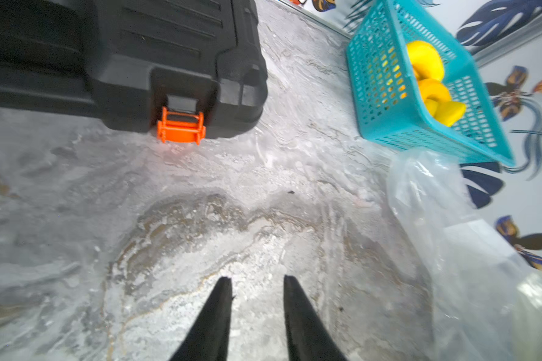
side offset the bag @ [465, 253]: Right by 260 mm.
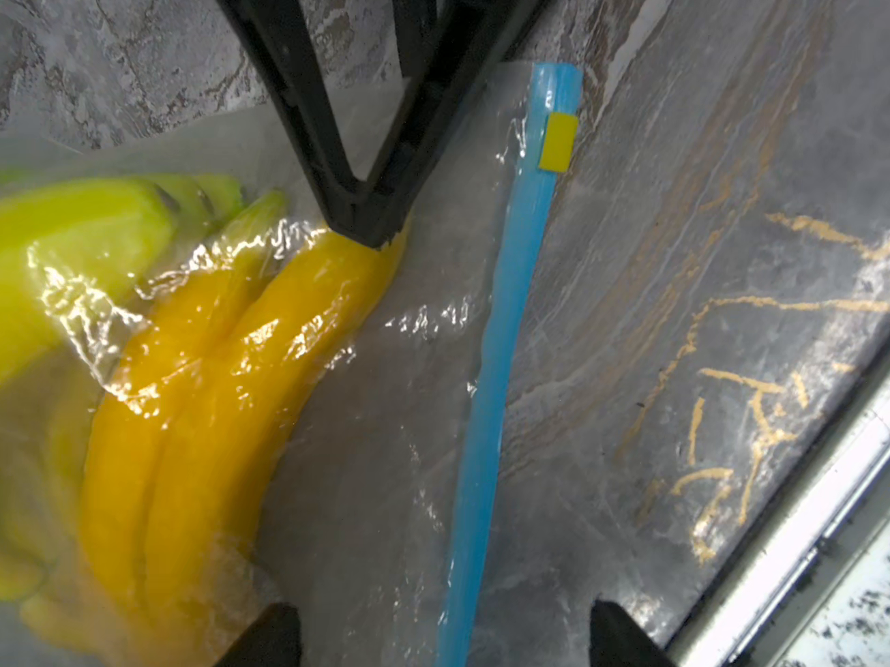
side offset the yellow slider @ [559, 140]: Right by 35 mm.
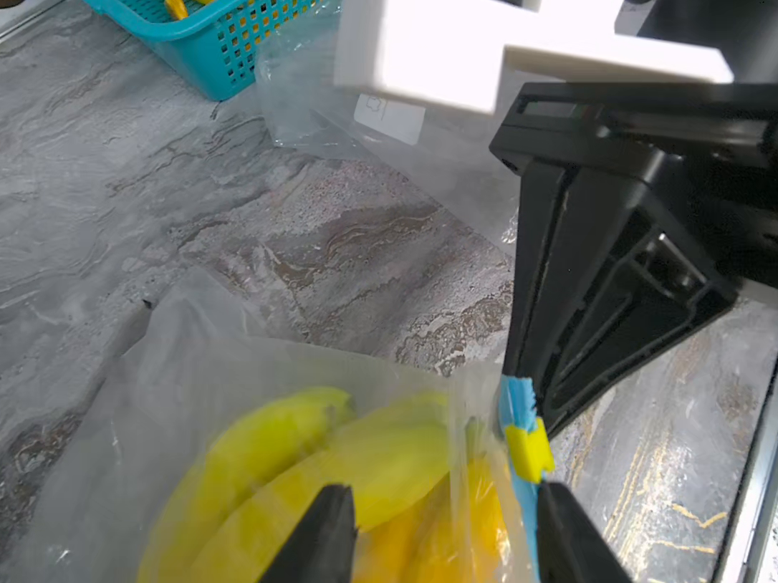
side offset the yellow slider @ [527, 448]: Right by 21 mm.
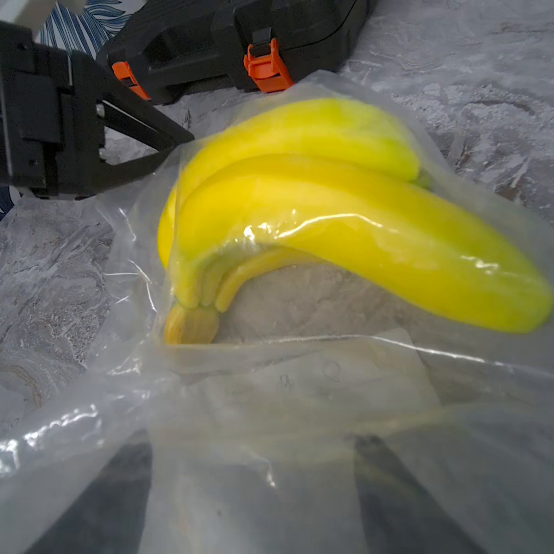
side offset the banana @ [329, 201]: Right by 30 mm.
